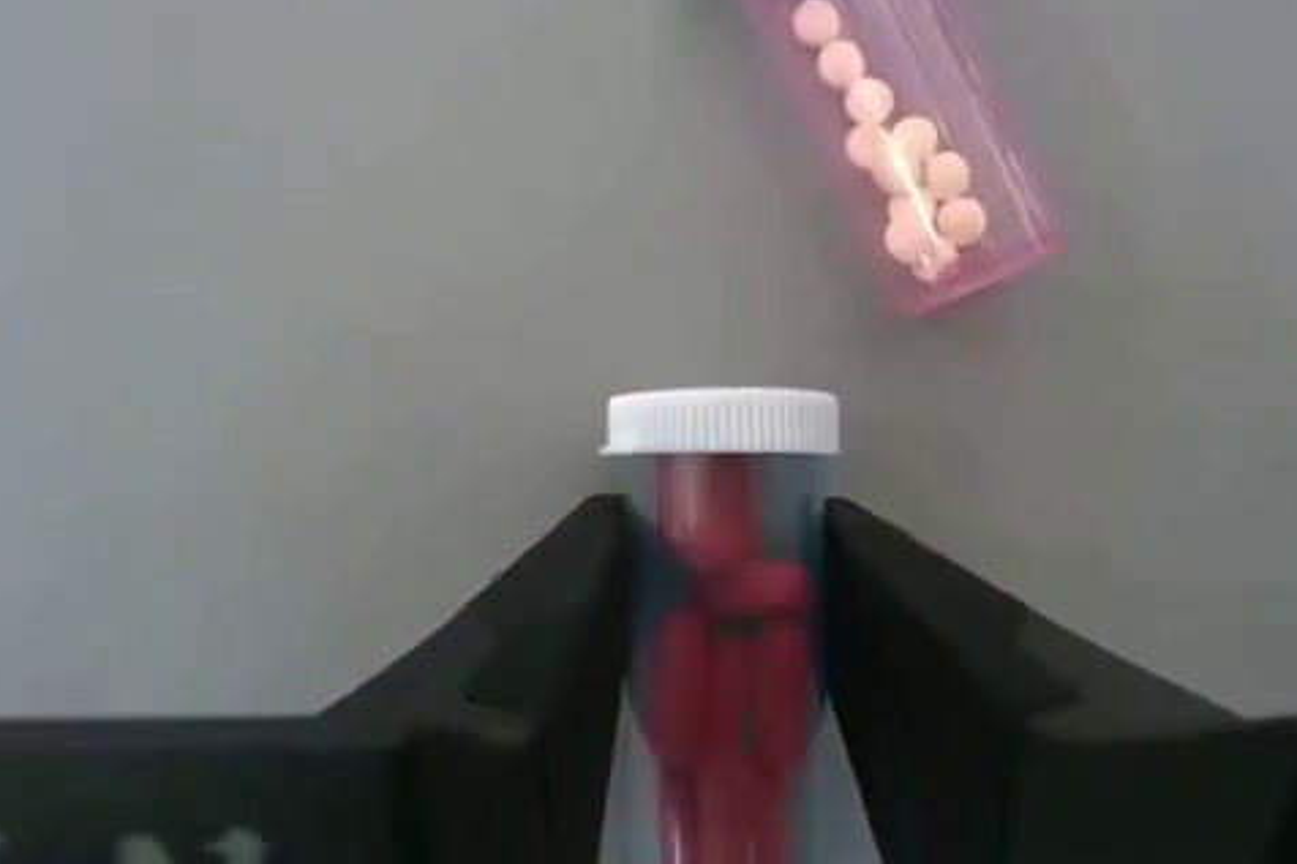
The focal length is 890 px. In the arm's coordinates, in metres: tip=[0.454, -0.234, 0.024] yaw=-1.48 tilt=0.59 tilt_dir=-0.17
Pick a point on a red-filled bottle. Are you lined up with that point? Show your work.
Red-filled bottle: pixel (720, 598)
Going straight down, the gripper lands at: (721, 535)
Error right in the picture ≈ -0.005 m
Error up in the picture ≈ -0.007 m
Picture right, in the arm's axes = (cos(yaw), sin(yaw)) = (cos(-1.48), sin(-1.48)) = (0.091, -0.996)
Picture up, in the arm's axes = (-sin(yaw), cos(yaw)) = (0.996, 0.091)
Move = error right × picture right + error up × picture up = -0.005 × (0.091, -0.996) + (-0.007) × (0.996, 0.091) = (-0.007, 0.004) m
New position = tip + move = (0.454, -0.234) + (-0.007, 0.004) = (0.447, -0.230) m
Length of the move = √((-0.007)² + 0.004²) = 0.008 m
Lined up (within 0.02 m)? 0.008 < 0.02, so yes
